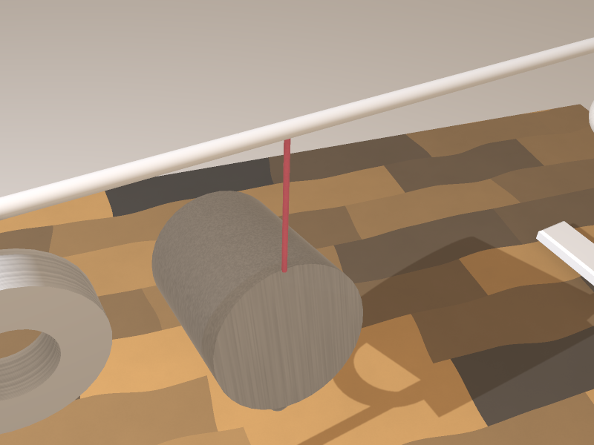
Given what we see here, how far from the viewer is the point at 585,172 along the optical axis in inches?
24.94

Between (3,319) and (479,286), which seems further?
(479,286)

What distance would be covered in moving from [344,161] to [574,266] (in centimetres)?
23.2

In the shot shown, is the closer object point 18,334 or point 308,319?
point 308,319

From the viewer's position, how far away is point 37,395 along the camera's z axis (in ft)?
0.733

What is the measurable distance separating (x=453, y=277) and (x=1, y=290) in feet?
1.286

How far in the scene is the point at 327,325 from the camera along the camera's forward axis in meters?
0.306

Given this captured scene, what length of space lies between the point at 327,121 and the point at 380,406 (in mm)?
250

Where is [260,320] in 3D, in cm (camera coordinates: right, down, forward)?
(-1.6, 4.3, 28.5)

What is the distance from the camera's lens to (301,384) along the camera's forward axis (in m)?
0.313

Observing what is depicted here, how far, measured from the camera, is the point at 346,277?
0.300 m

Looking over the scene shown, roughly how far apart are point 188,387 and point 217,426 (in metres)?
0.037

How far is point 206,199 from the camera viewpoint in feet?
1.139

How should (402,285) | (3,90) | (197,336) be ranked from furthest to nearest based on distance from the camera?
(3,90) → (402,285) → (197,336)

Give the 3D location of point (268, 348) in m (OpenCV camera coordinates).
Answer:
(-0.013, 0.057, 0.294)

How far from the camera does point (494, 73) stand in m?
0.268

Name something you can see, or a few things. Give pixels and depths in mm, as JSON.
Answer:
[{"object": "mug", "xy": [255, 302], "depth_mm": 280}]

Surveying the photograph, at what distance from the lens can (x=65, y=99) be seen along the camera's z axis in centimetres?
227.9
